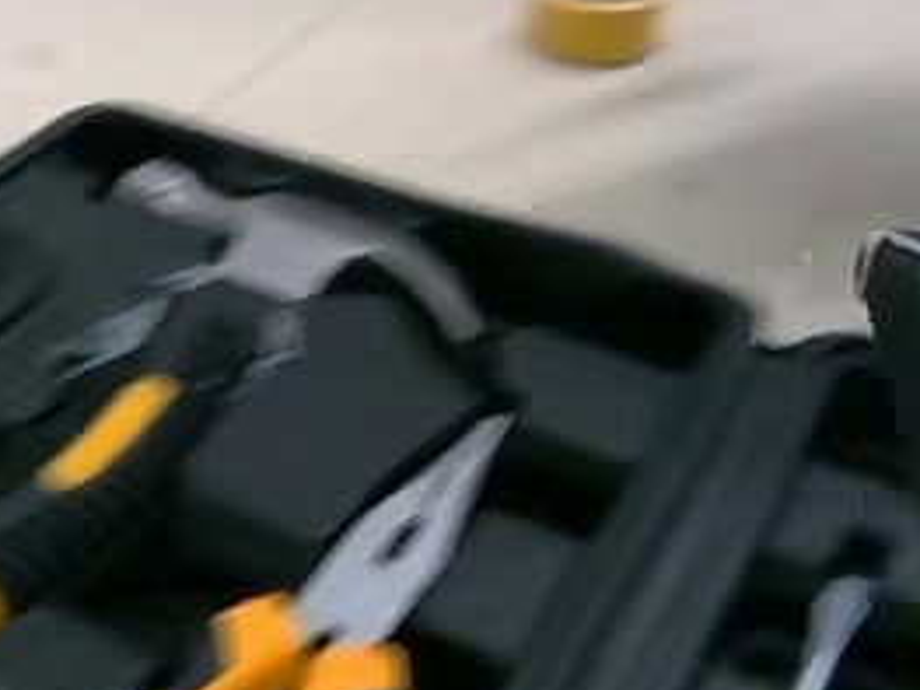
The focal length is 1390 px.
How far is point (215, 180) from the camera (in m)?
0.358
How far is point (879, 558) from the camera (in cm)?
25.3
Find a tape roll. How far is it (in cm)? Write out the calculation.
Position in the image: (592, 8)
Endpoints: (529, 10), (662, 10)
Size in the image = 662 - 529 = 133 px
Physical size: about 4.6 cm
Distance = focal length * physical size / size in the image = 1390 * 4.6 / 133 = 48.1 cm
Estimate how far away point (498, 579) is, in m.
0.248
